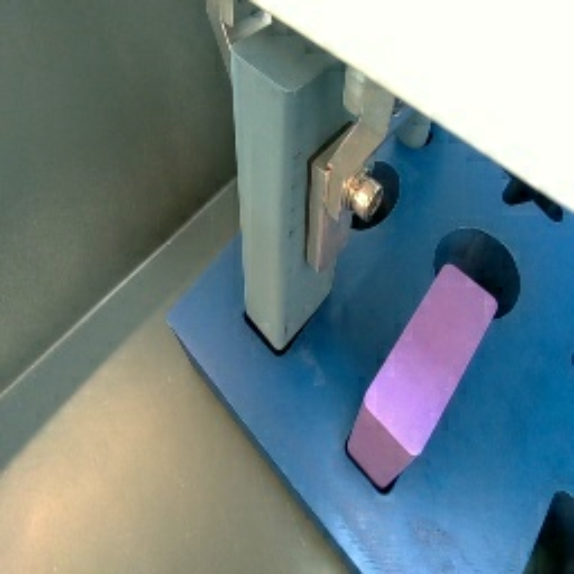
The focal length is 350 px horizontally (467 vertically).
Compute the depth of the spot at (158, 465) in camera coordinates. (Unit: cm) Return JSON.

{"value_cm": 20.2}

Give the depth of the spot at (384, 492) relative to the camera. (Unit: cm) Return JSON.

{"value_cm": 14.2}

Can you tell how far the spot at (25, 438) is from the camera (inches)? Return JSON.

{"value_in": 8.4}

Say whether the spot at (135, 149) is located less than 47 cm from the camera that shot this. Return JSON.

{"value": true}

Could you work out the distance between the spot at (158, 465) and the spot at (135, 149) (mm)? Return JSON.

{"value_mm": 150}

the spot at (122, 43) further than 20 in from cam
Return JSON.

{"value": false}

